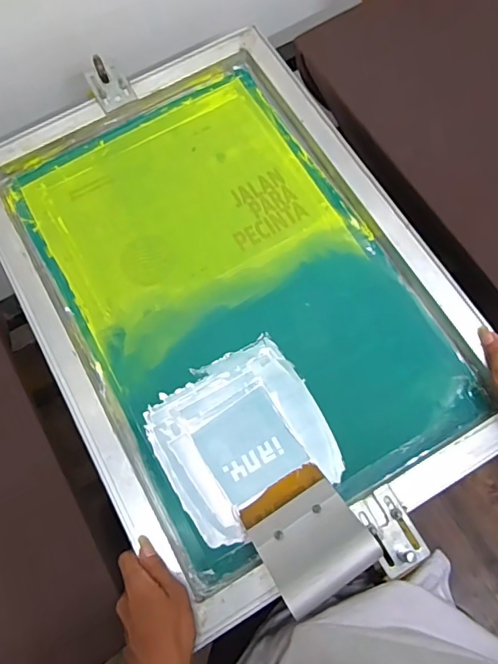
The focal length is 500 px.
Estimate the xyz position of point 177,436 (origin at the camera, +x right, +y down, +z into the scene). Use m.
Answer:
(-0.083, 0.122, 0.578)

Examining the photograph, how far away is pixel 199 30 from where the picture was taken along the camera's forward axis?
100.8 centimetres

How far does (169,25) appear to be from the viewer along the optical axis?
983mm

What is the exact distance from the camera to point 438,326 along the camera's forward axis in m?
0.61

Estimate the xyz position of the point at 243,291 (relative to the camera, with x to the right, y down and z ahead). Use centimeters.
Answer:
(-0.6, -5.1, 63.0)

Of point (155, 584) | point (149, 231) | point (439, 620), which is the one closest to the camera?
point (439, 620)

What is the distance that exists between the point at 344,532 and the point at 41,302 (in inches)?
17.04

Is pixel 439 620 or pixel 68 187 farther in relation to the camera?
pixel 68 187

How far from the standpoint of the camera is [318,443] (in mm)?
571

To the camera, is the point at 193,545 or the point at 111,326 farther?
the point at 111,326

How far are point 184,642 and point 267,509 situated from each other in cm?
14.6

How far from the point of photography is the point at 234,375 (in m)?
0.60

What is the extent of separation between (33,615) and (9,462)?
0.17 metres

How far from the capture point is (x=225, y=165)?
2.266ft

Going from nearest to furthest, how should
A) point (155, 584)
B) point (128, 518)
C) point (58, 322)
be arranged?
point (155, 584) < point (128, 518) < point (58, 322)

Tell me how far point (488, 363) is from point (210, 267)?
354 mm

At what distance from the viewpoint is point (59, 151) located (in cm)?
69.5

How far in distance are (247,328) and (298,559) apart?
0.877 feet

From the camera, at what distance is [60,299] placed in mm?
636

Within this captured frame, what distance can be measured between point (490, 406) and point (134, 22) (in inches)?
36.19

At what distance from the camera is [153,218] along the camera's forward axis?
0.68m

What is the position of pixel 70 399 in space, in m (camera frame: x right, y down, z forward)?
(-0.204, 0.077, 0.569)

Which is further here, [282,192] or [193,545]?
[282,192]
